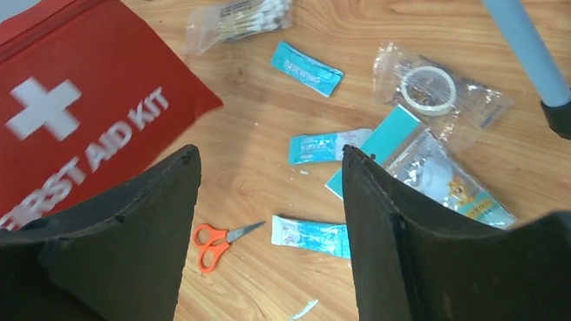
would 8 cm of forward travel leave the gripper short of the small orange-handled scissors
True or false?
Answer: false
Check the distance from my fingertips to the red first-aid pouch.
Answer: 14.1 cm
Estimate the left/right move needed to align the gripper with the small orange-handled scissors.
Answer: 5.0 cm left
